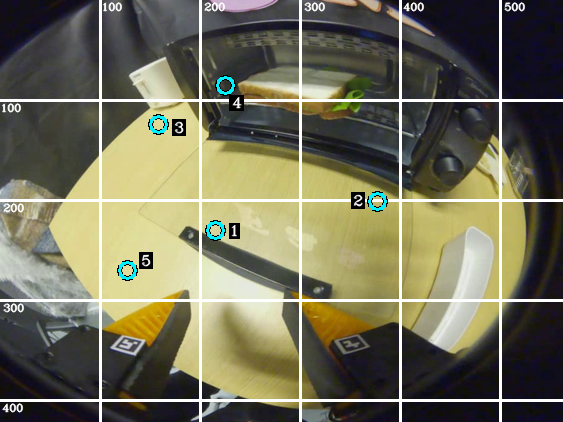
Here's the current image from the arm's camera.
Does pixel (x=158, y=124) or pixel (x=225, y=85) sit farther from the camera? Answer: Pixel (x=158, y=124).
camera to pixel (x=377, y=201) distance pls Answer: Roughly 21.8 cm.
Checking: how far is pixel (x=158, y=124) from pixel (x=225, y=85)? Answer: Roughly 23.9 cm.
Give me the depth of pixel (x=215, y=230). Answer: Roughly 22.1 cm.
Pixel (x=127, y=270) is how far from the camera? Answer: Roughly 20.5 cm.
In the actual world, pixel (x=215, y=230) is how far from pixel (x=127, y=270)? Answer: Roughly 14.8 cm.
